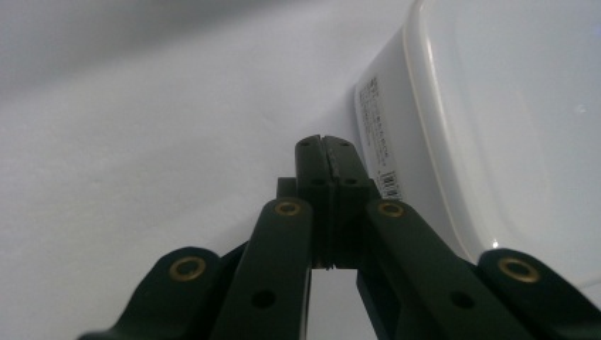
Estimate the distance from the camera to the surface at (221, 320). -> Roughly 4.9cm.
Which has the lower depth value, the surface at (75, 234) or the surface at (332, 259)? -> Pretty sure it's the surface at (332, 259).
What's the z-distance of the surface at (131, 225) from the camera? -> Estimated at 12.2cm.
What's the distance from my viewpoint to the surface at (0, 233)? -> Somewhere near 11.0cm.
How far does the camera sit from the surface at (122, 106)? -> Depth: 13.0cm.
